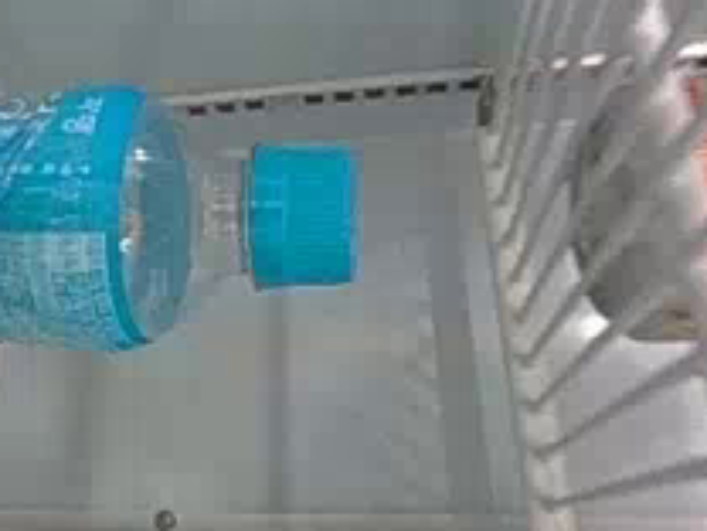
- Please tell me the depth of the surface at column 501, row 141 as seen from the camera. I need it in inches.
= 12.4
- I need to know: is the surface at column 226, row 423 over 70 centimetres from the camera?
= No
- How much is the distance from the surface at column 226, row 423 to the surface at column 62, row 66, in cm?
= 17.7
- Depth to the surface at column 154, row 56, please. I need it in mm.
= 307
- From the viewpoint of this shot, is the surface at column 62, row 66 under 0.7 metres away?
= Yes
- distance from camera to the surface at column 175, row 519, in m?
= 0.323
